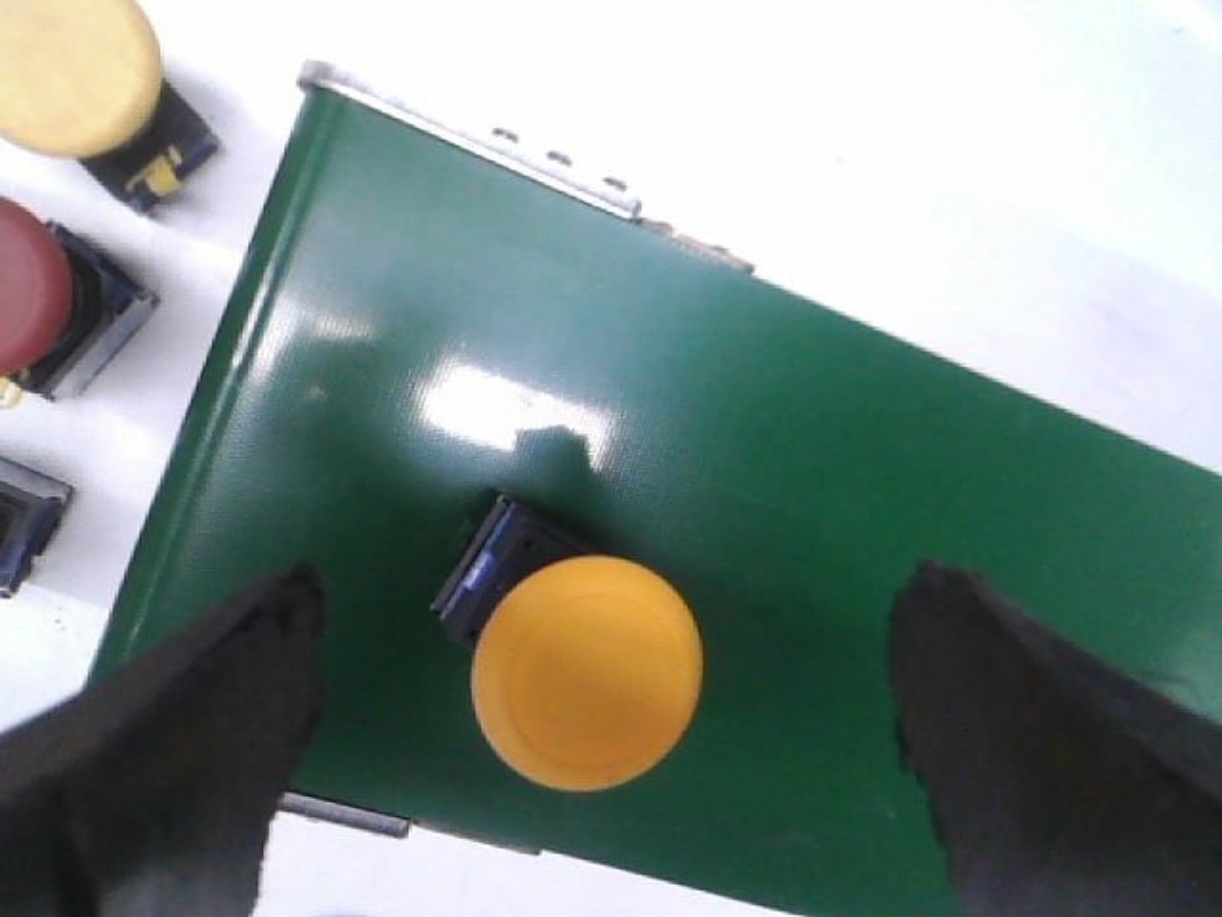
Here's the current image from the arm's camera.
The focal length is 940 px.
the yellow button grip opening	3.9 centimeters.
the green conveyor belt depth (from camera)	24.0 centimeters.
